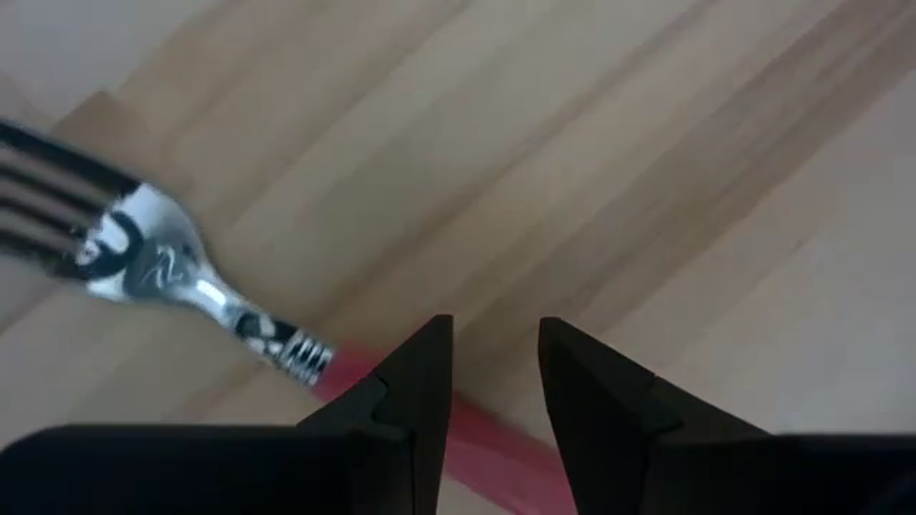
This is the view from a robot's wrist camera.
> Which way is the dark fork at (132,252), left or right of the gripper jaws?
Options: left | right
left
